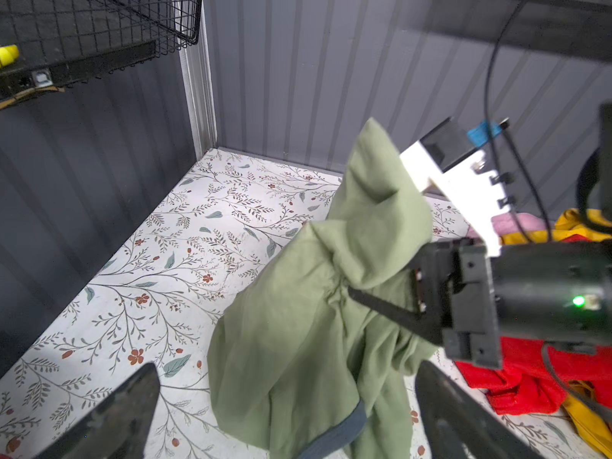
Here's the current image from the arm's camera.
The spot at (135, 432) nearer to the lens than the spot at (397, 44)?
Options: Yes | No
Yes
